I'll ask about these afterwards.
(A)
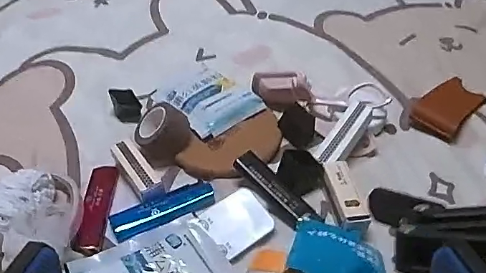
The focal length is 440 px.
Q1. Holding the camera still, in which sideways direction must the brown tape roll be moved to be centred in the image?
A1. Right

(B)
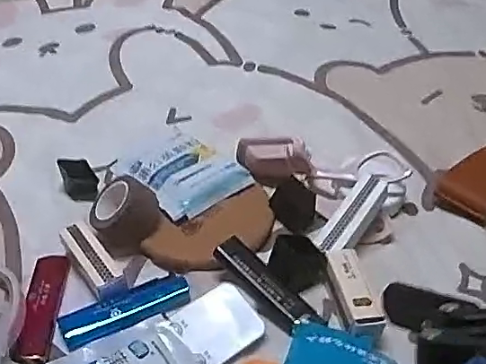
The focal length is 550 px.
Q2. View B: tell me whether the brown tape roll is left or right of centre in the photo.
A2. Left

